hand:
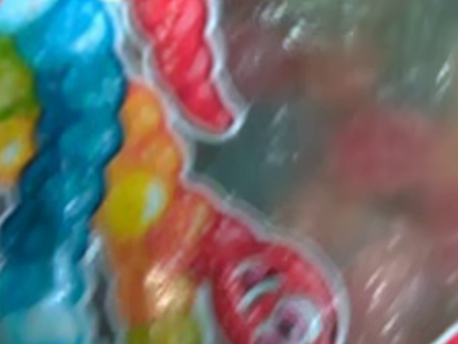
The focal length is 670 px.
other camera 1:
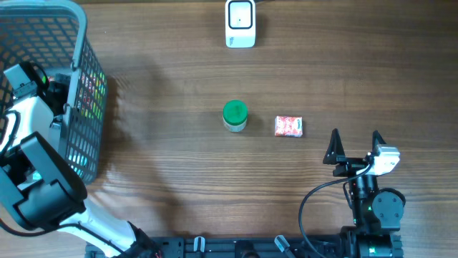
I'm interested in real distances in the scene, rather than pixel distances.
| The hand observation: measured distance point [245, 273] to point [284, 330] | 0.9 cm |
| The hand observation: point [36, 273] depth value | 7.7 cm |
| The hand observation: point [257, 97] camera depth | 7.9 cm |
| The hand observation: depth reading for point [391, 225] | 8.6 cm |
